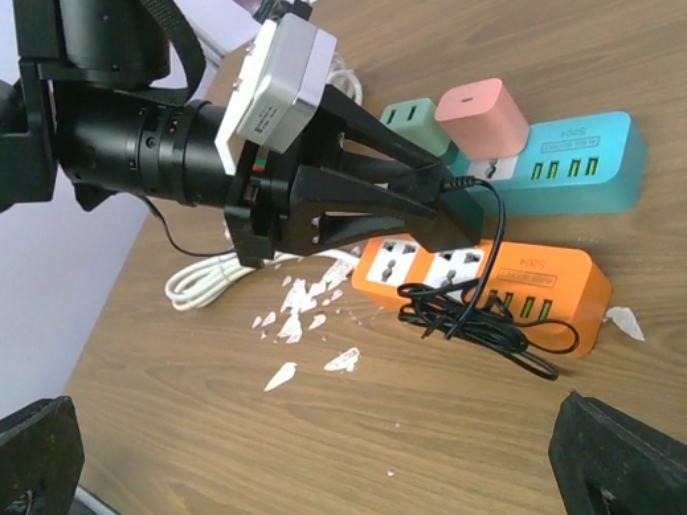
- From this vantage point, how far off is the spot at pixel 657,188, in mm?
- 293 mm
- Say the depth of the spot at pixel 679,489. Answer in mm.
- 66 mm
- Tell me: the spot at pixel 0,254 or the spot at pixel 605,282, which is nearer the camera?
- The spot at pixel 605,282
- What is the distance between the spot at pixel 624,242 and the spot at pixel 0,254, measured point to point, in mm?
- 748 mm
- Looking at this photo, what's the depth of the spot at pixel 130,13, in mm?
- 234 mm
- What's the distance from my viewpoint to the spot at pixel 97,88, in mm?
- 253 mm
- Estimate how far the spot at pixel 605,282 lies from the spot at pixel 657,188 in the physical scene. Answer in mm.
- 65 mm
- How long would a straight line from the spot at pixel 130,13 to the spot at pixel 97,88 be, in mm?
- 42 mm
